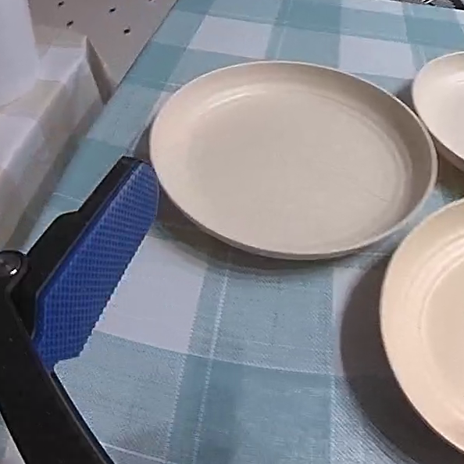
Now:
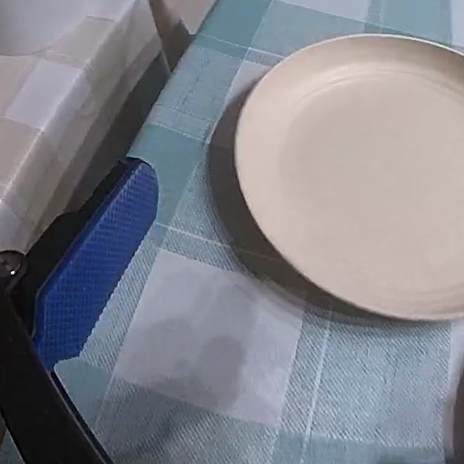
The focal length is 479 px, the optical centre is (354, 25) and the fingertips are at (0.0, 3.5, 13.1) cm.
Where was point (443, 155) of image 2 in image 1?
[325, 148]
